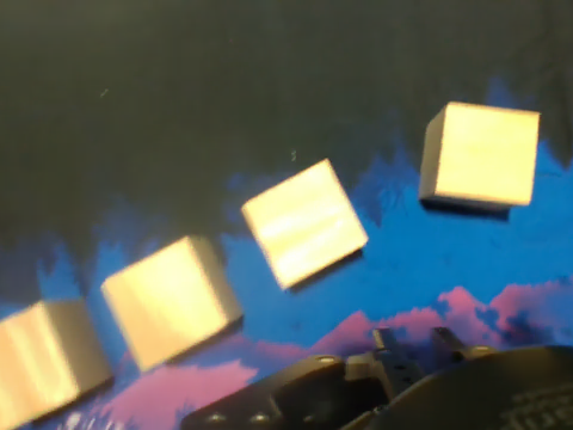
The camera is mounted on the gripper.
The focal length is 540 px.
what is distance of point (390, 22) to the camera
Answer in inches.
About 16.1 inches.
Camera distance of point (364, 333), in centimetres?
39.0 centimetres or so.
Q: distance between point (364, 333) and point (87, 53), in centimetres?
About 29.3 centimetres apart.
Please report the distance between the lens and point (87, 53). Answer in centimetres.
It's about 41.8 centimetres away.
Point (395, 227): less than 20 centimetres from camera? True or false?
false
